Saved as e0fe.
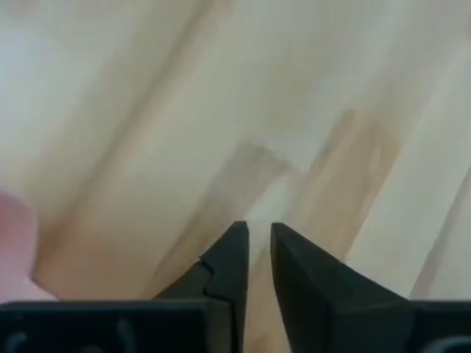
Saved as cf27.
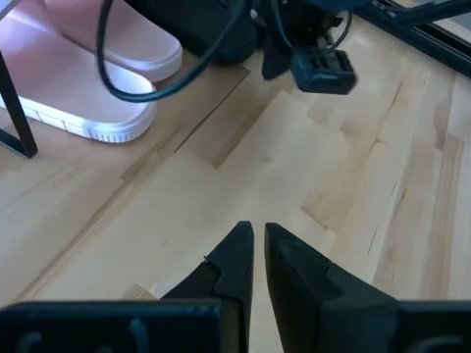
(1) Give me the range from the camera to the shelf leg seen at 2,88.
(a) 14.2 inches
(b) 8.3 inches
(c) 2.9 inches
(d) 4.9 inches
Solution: b
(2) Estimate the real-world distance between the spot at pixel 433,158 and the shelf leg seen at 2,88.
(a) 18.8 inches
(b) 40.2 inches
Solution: a
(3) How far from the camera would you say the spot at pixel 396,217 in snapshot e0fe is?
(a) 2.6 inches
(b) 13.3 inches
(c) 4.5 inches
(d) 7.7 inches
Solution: d
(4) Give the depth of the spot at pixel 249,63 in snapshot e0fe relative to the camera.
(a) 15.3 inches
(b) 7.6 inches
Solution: b
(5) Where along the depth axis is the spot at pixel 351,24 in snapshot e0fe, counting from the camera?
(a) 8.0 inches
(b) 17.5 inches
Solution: a
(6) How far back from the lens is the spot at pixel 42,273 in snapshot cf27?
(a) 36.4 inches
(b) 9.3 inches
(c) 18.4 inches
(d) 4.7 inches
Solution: b
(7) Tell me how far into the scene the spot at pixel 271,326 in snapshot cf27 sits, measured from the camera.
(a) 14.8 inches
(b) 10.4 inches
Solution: b
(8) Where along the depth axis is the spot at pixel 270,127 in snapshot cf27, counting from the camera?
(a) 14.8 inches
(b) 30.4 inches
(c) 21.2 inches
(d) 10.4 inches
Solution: a
